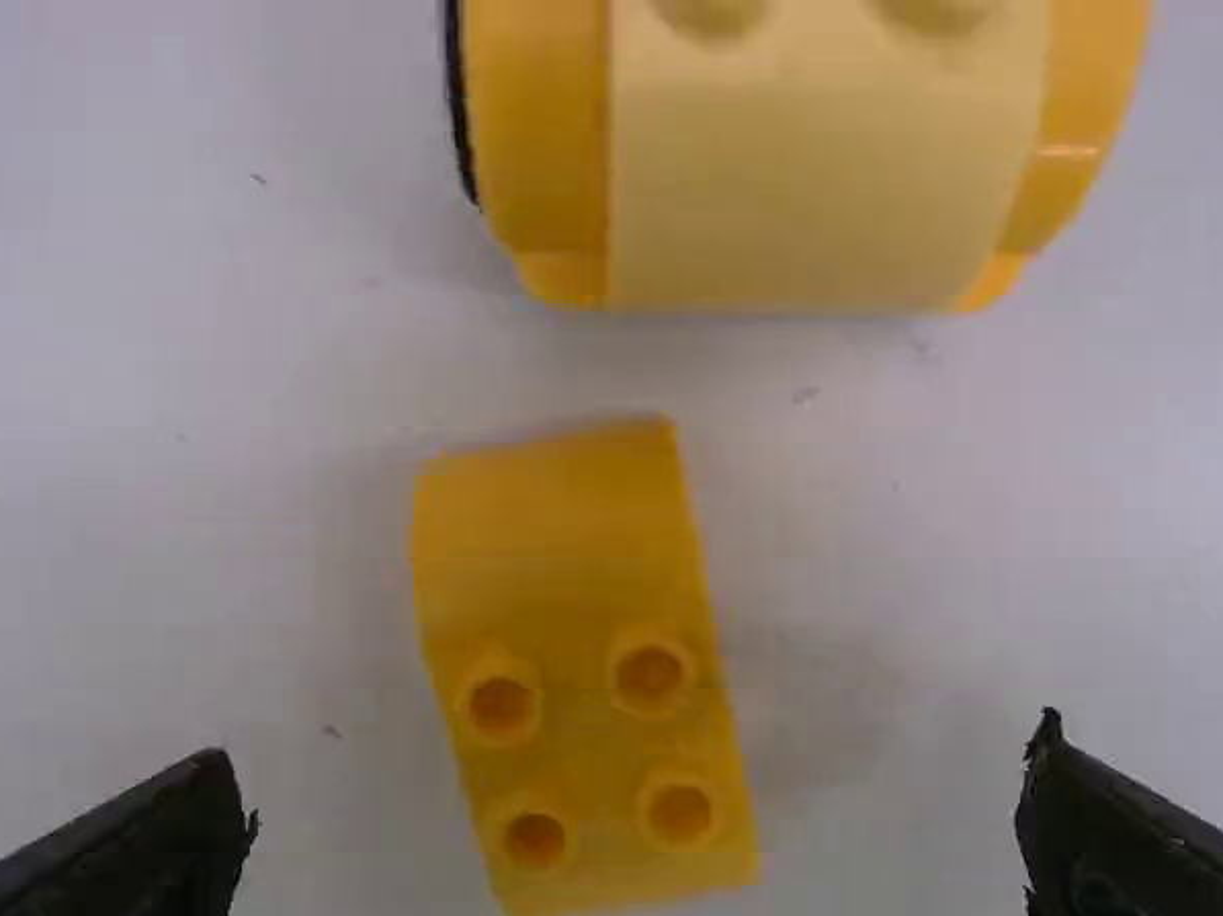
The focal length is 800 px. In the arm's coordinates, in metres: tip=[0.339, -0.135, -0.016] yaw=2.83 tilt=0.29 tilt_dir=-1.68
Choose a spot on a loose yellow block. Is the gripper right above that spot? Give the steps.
Loose yellow block: at (580, 664)
Going straight down, the gripper lands at: (632, 789)
Offset right in the image ≈ -0.006 m
Offset up in the image ≈ 0.017 m
Image right, in the arm's axes = (cos(yaw), sin(yaw)) = (cos(2.83), sin(2.83)) = (-0.952, 0.307)
Image up, in the arm's axes = (-sin(yaw), cos(yaw)) = (-0.307, -0.952)
Move = offset right * image right + offset up * image up = -0.006 * (-0.952, 0.307) + 0.017 * (-0.307, -0.952) = (0.000, -0.018) m
New position = tip + move = (0.339, -0.135) + (0.000, -0.018) = (0.339, -0.153) m
Distance to move = sqrt(0.000^2 + (-0.018)^2) = 0.018 m
Lined up (within 0.02 m)? 0.018 < 0.02, so yes
